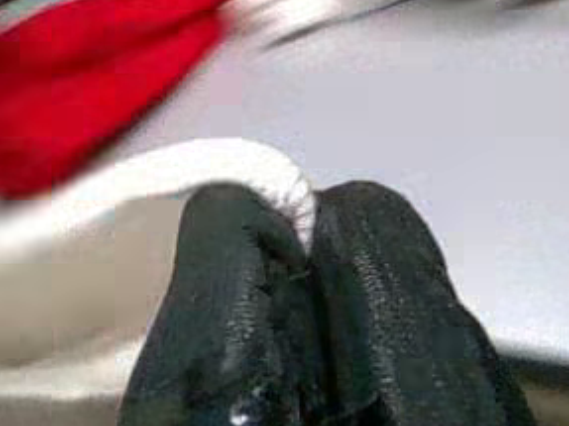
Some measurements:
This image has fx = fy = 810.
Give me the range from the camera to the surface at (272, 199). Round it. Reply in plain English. Estimated at 0.10 metres.
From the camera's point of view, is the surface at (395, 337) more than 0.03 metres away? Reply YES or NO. YES
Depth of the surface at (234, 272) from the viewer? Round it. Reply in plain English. Maybe 0.07 metres.
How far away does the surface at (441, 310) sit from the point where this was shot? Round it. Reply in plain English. Roughly 0.07 metres.
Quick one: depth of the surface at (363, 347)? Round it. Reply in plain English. 0.07 metres from the camera.
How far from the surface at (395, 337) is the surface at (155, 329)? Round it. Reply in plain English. I'd say 0.02 metres.
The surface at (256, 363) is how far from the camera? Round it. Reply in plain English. 0.06 metres or so.
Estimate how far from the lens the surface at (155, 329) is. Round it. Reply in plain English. I'd say 0.07 metres.
